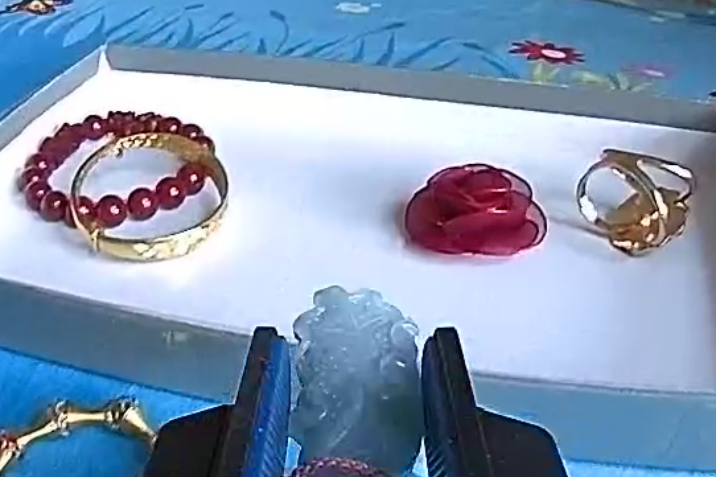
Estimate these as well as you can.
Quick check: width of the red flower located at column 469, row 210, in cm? 3.1 cm
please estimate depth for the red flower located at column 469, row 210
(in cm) 26.8 cm
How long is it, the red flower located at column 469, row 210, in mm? 46 mm
